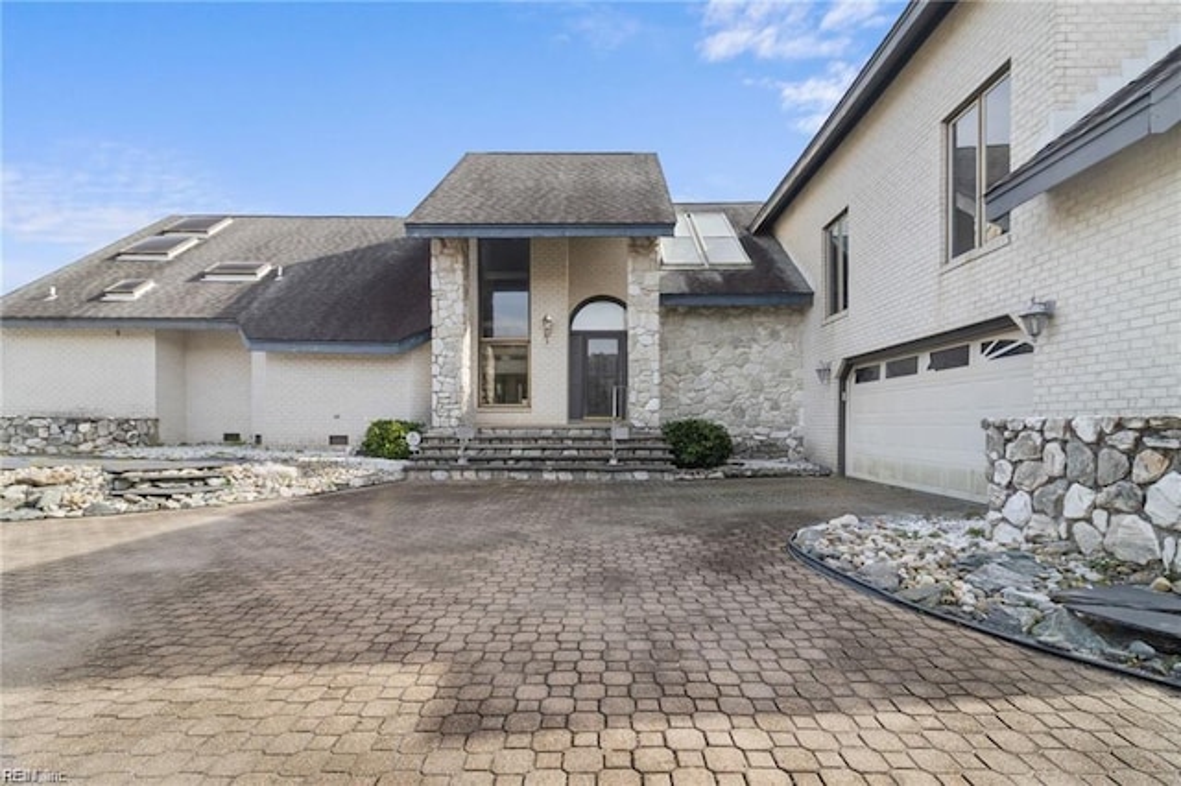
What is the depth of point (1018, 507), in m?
4.957
